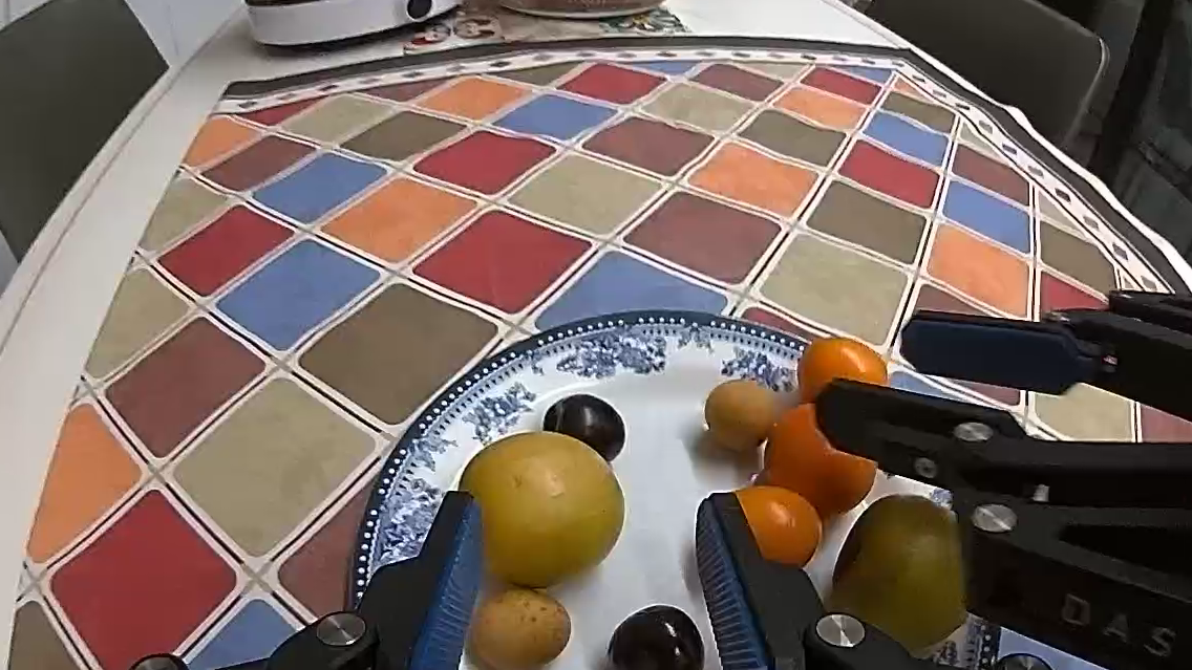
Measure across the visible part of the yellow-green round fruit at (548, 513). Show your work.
Physical size: about 4.3 cm
Endpoints: (520, 434), (571, 574)
Size in the image = sqrt((571 - 520)^2 + (574 - 434)^2) = 149 px
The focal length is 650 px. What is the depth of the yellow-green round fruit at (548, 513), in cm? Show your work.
Distance from the camera = focal length * physical size / size in the image = 650 * 4.3 / 149 = 18.8 cm
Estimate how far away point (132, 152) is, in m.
0.43
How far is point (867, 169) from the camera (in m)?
0.40
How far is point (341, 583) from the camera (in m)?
0.20
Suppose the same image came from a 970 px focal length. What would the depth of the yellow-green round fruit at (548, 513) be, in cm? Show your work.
Distance from the camera = focal length * physical size / size in the image = 970 * 4.3 / 149 = 28.0 cm
